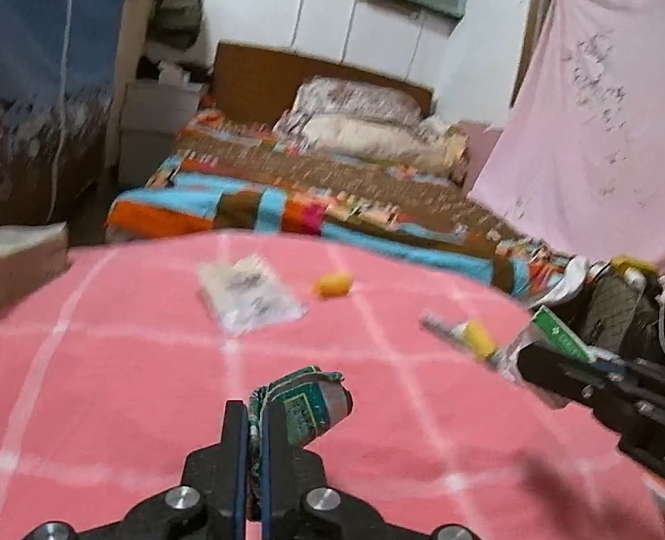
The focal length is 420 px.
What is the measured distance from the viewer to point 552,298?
924 mm

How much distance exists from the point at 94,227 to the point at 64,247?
1.352 m

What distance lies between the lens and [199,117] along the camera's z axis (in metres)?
2.010

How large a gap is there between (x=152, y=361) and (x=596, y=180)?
1.679 meters

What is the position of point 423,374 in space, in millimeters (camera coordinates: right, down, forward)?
(60, 66, 265)

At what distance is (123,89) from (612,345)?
2.332m

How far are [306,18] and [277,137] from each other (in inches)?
36.80

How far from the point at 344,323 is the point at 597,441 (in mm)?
216

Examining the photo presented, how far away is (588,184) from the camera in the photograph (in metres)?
1.414

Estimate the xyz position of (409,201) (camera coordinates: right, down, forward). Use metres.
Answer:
(0.278, -0.245, 1.477)

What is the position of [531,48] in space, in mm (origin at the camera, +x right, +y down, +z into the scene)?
(1058, -1131, 1761)

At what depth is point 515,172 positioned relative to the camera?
1813 millimetres

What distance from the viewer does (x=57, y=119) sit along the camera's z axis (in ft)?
3.380

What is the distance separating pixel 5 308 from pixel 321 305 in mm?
234

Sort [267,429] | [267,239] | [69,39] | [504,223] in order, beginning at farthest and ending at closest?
[504,223] → [69,39] → [267,239] → [267,429]

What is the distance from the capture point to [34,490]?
12.0cm

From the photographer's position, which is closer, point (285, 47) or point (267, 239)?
point (267, 239)

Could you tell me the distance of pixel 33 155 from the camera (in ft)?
3.025

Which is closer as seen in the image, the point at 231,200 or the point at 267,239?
the point at 267,239

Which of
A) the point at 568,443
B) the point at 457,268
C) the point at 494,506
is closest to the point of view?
the point at 494,506

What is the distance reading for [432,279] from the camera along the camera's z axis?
411 mm

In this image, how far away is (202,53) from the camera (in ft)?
7.682
